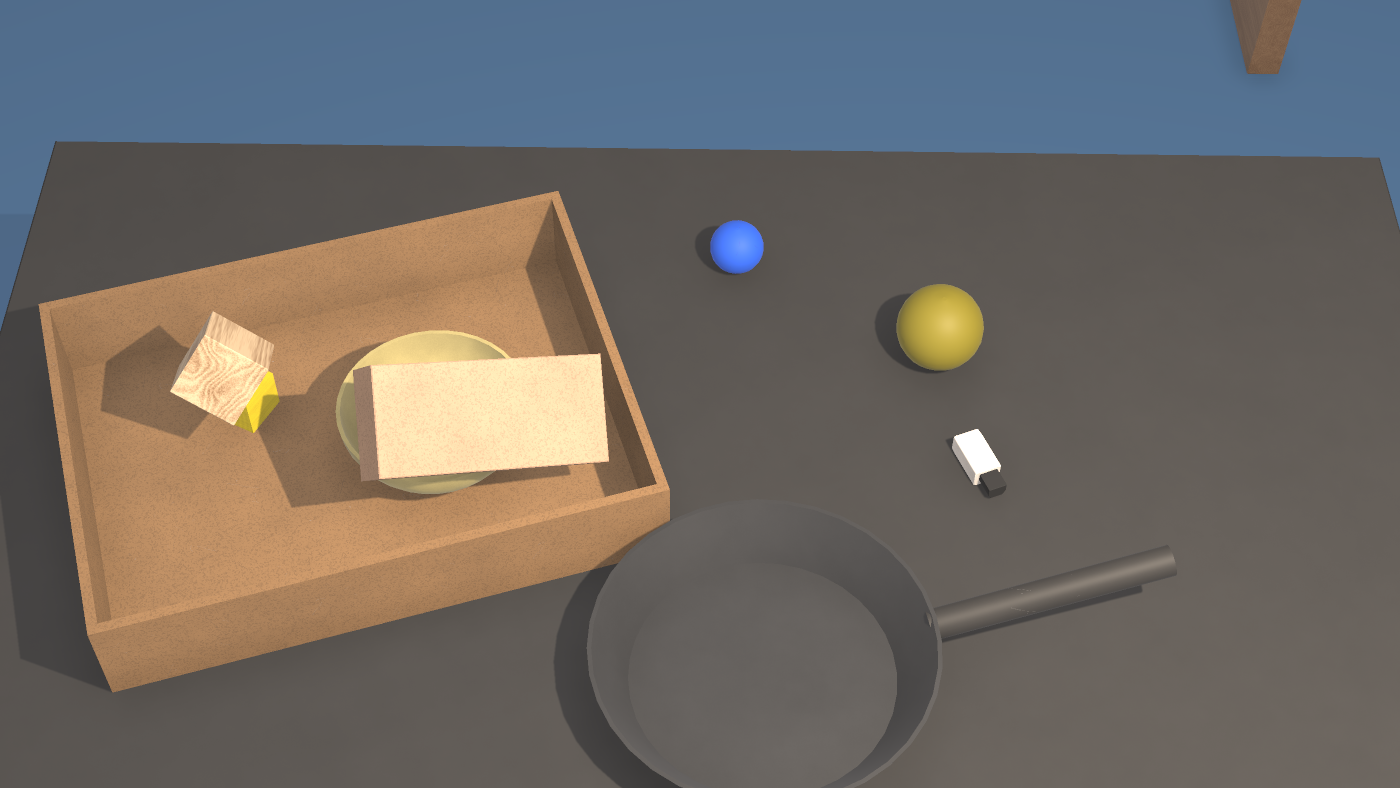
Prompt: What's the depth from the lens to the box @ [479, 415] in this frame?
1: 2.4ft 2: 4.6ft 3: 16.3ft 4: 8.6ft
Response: 2

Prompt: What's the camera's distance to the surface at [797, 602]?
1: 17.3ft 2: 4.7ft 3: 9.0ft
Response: 2

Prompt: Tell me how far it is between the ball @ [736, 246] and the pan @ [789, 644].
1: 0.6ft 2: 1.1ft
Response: 2

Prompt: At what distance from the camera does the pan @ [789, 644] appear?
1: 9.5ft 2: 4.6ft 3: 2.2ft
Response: 2

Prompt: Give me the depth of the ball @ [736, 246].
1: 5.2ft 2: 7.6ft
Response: 1

